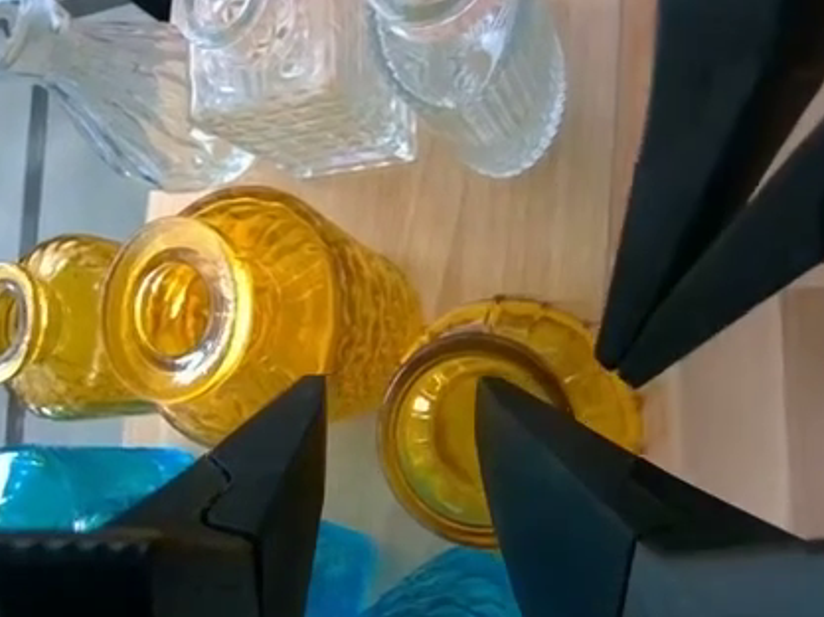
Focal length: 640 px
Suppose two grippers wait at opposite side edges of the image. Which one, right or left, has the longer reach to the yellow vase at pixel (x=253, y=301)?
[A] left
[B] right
[B] right
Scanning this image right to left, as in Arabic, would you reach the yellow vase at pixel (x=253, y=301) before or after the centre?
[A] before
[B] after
[B] after
